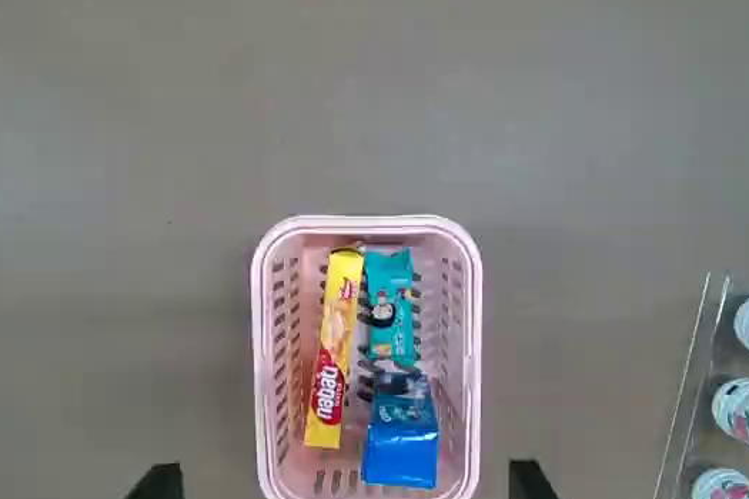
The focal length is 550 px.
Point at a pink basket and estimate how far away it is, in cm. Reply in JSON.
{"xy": [280, 357], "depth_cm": 52.9}
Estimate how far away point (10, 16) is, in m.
0.600
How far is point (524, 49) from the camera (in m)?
0.603
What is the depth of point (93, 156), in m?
0.615
